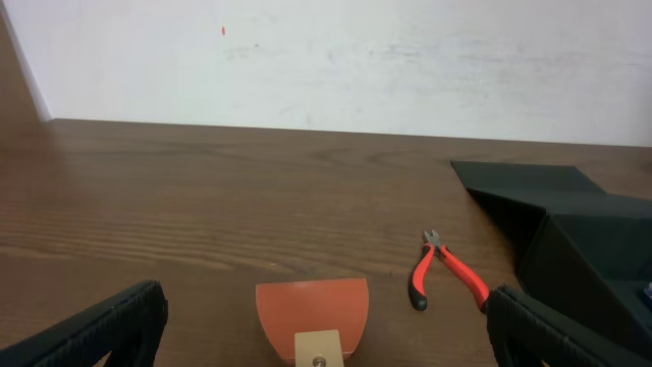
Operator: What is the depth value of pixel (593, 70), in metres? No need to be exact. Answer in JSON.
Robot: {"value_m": 0.53}
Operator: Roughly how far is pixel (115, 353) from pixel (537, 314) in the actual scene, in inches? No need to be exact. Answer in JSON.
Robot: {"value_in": 4}
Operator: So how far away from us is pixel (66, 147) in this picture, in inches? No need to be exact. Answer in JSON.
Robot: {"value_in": 21}
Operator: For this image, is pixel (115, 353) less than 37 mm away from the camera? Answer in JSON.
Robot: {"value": false}
